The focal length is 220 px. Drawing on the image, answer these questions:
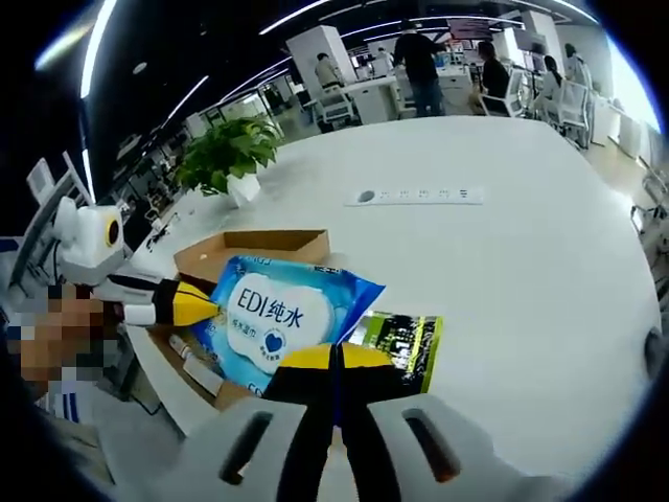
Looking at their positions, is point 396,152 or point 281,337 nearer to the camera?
point 281,337

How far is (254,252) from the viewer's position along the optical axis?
439mm

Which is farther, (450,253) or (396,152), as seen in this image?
(396,152)

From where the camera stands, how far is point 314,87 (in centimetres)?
427.9

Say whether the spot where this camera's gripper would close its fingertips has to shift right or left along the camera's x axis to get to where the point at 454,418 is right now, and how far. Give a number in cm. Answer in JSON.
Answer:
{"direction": "right", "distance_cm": 2.5}

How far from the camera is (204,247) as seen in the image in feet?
1.478

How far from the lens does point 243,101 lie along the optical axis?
491.1 centimetres

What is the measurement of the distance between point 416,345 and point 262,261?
0.195m

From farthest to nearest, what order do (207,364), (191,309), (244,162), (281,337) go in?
(244,162), (207,364), (191,309), (281,337)

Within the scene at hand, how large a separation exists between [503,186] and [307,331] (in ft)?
1.509

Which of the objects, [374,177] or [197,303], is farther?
[374,177]

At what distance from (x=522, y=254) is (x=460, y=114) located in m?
2.727

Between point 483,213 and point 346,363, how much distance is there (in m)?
0.370

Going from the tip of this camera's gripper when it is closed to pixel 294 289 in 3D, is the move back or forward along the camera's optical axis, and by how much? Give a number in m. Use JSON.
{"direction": "forward", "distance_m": 0.035}

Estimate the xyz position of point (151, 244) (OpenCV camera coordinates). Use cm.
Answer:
(-111.0, -1.7, 98.6)

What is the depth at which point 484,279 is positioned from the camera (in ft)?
0.820

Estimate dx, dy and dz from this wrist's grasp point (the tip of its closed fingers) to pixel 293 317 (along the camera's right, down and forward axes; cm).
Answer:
(-4.1, -0.5, 2.3)

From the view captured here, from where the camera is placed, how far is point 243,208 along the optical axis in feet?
2.274

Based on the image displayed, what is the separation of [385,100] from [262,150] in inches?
105.31

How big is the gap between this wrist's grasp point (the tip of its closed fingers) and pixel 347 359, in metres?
0.041

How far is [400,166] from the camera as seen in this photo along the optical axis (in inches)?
20.66

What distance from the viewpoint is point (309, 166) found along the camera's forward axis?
28.85 inches

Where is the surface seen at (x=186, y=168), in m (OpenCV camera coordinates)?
(-0.483, -0.254, 0.565)

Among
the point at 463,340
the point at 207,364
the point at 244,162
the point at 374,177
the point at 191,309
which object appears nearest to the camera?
the point at 191,309

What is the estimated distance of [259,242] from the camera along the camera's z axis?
0.444 m

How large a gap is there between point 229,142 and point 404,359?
65.5 centimetres

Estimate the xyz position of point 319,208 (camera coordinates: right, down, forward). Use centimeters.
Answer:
(-3.7, -9.1, 51.5)
